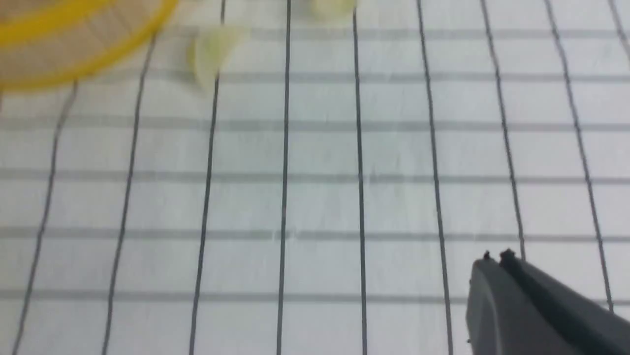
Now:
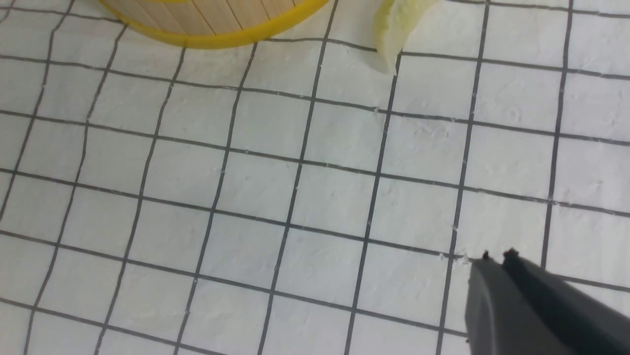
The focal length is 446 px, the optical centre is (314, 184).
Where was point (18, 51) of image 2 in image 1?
out of view
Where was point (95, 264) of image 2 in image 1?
out of view
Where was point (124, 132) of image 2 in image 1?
out of view
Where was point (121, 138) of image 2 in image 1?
out of view
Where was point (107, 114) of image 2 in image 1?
out of view
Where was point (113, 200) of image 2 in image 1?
out of view
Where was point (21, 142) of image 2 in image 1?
out of view
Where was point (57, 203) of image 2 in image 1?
out of view
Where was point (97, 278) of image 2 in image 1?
out of view
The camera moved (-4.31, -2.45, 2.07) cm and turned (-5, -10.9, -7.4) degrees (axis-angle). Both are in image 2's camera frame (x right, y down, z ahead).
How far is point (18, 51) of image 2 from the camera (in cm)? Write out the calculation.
In image 1: out of view, so can't triangulate
Depth ≈ 33.1 cm
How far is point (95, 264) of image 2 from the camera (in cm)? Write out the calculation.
In image 1: out of view, so can't triangulate
Depth ≈ 28.7 cm
